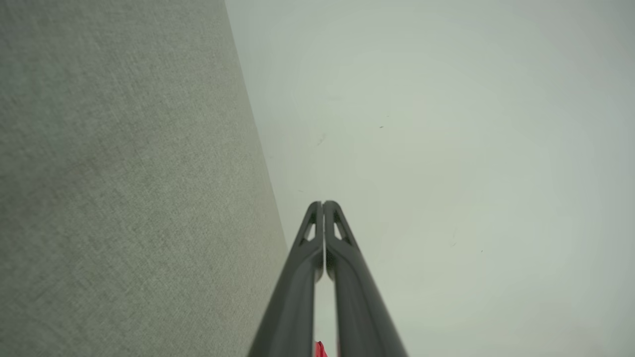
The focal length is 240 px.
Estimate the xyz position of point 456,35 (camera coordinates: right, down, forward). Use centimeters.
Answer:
(31.7, -35.3, 53.7)

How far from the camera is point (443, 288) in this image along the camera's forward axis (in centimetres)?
94.3

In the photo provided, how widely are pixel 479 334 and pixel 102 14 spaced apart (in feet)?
4.60

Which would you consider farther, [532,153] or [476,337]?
[476,337]

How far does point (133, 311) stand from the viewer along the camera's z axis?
0.14 m

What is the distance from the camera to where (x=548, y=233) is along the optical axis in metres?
0.79

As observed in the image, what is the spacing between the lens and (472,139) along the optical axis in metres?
0.66

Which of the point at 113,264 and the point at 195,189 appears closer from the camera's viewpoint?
the point at 113,264

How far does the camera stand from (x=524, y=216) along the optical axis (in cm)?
76.5

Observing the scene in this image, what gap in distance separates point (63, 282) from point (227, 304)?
149mm

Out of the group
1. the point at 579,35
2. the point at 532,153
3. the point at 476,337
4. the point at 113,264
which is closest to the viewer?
the point at 113,264

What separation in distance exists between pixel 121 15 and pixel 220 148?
12.7 cm

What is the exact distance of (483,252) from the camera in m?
0.84

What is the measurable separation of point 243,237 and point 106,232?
0.16 m

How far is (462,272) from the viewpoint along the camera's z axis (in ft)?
2.94

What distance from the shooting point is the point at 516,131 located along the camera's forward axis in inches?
25.16

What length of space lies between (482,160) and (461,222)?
22.0 centimetres

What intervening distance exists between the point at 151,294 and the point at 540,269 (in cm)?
120.3

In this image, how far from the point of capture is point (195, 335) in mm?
185

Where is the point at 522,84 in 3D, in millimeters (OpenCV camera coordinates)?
(509, -264, 581)

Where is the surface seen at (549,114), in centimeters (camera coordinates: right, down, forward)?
(61.1, -19.8, 61.0)

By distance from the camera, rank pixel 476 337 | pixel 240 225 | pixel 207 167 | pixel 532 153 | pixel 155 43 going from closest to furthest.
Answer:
pixel 155 43 < pixel 207 167 < pixel 240 225 < pixel 532 153 < pixel 476 337

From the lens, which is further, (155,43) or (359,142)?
(359,142)
